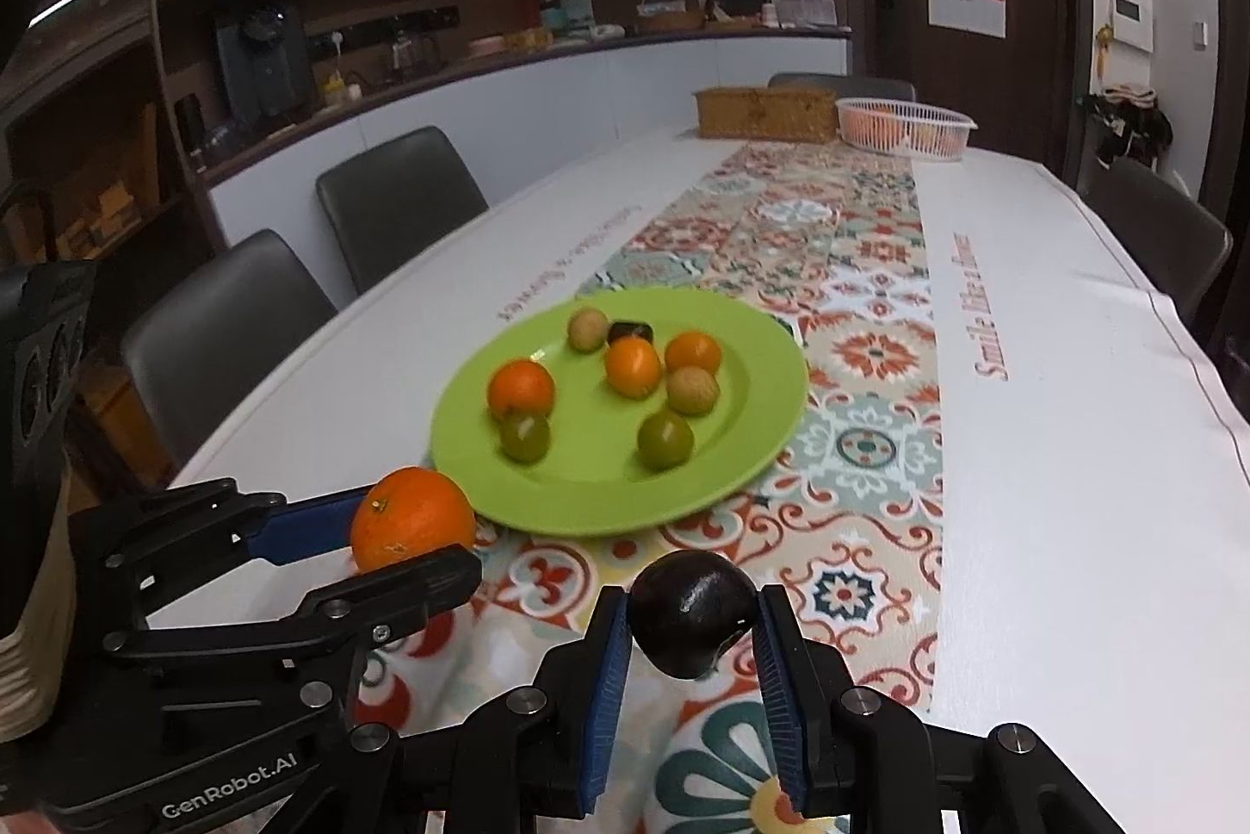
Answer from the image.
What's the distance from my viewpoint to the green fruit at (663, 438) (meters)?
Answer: about 0.252 m
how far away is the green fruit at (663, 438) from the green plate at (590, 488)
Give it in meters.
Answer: about 0.043 m
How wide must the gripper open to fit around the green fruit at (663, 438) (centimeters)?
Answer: about 2.7 cm
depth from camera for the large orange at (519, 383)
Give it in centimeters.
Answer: about 28.0 cm
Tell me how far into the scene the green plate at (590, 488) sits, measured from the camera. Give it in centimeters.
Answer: about 25.3 cm
